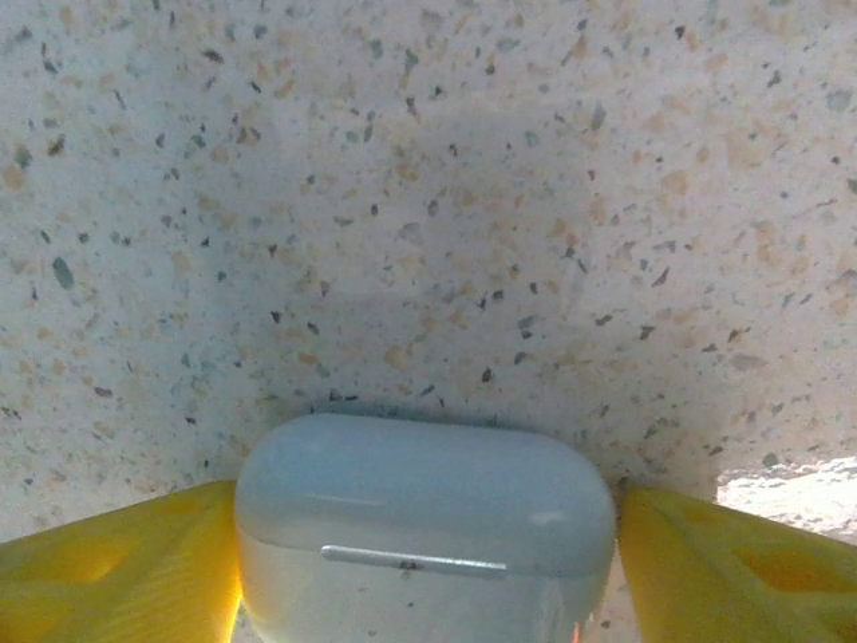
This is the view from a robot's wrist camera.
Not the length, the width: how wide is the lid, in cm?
Approx. 2.1 centimeters
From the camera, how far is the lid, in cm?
Approx. 7.5 centimeters
